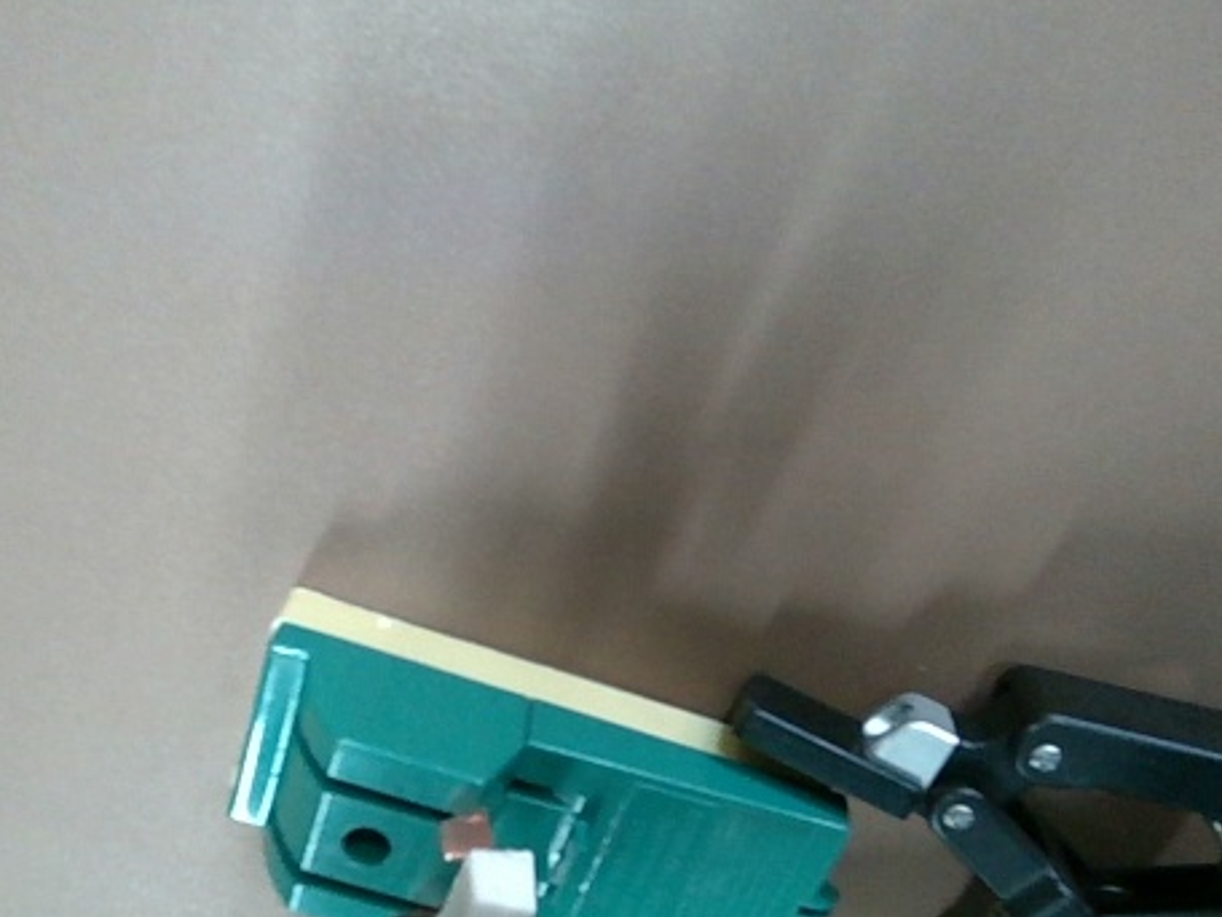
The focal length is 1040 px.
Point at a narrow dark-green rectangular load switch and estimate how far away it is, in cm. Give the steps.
Pixel: (687, 856)
Edges: (251, 733), (817, 916)
Span in the image = sqrt((817 - 251)^2 + (916 - 733)^2) = 595 px
Real span: about 11.6 cm
Depth = focal length * real span / span in the image = 1040 * 11.6 / 595 = 20.3 cm
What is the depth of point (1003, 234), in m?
0.179
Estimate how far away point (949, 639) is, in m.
0.209
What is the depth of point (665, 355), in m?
0.190
